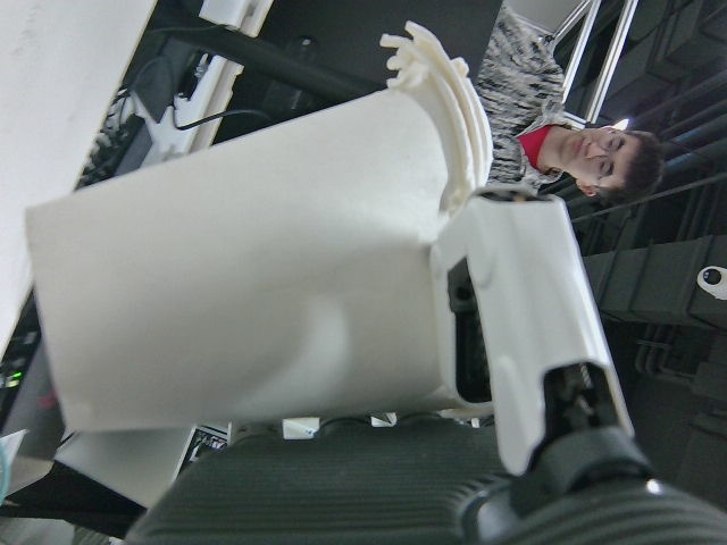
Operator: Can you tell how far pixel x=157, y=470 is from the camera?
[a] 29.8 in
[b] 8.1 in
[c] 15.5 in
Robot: [a]
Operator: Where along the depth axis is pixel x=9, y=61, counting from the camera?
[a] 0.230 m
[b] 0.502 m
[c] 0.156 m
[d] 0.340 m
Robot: [d]
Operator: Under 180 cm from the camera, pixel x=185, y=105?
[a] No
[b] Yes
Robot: [b]
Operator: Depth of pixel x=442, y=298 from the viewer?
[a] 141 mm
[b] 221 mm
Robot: [a]
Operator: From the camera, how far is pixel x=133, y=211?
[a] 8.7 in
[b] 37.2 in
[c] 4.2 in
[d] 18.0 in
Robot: [a]
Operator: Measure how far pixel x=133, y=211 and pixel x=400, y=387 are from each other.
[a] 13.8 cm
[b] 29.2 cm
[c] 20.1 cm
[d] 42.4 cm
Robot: [a]
